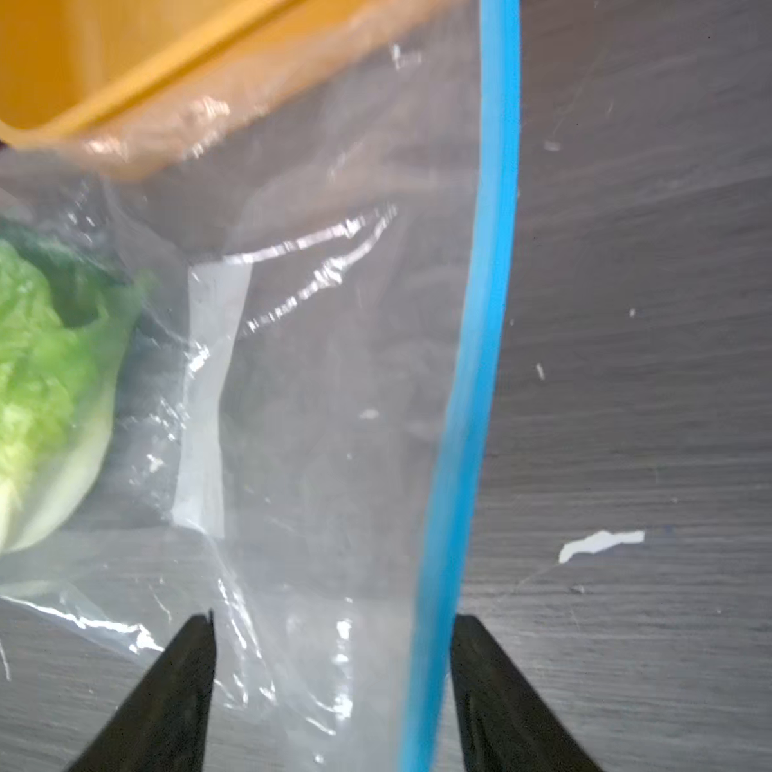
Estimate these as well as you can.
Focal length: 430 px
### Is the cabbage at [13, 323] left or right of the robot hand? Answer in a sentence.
Relative to the gripper, the cabbage at [13, 323] is on the left.

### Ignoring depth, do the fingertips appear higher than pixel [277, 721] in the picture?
Yes.

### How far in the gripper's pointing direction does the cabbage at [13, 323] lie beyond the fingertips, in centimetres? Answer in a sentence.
Measured along the approach axis, the fingertips are short of the cabbage at [13, 323] by 10.9 centimeters.

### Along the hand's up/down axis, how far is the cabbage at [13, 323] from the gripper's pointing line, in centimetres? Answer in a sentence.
The TCP, moving up or down in the tool frame to center on the cabbage at [13, 323], needs to go 3.1 centimeters up.

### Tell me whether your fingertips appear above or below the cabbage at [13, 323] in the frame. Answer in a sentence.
In the frame, the fingertips are below the cabbage at [13, 323].

